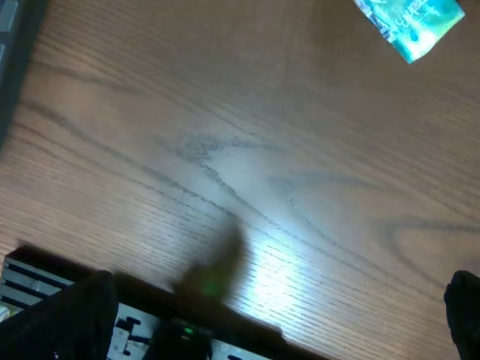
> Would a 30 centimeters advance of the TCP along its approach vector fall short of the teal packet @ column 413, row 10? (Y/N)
N
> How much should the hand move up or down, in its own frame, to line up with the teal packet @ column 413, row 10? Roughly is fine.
7 centimeters up
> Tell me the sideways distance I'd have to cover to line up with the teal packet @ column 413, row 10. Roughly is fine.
11 centimeters right
